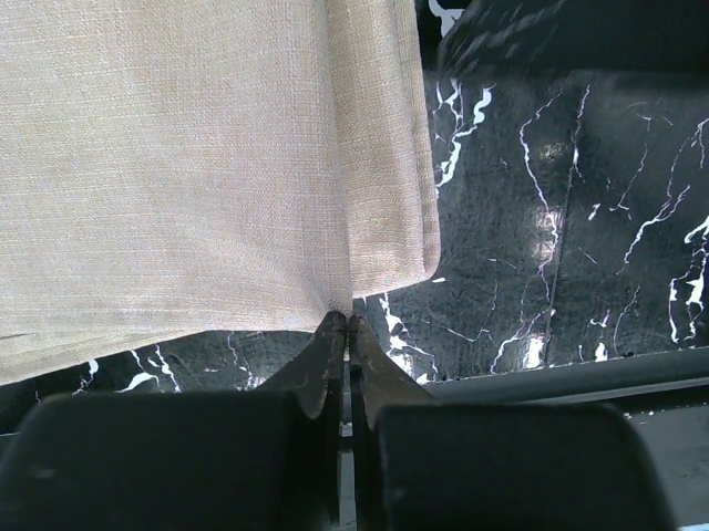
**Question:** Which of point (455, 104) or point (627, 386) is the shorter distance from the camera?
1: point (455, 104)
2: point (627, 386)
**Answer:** 1

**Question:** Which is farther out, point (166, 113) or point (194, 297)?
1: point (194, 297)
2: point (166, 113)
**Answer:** 1

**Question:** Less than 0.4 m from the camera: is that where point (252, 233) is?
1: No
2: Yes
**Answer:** 2

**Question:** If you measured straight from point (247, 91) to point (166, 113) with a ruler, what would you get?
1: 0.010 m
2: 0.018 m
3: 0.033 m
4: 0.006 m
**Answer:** 3

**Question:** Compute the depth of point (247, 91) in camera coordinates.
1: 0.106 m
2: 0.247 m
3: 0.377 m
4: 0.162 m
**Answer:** 4

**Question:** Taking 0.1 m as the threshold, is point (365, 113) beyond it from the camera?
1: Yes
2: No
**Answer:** 1

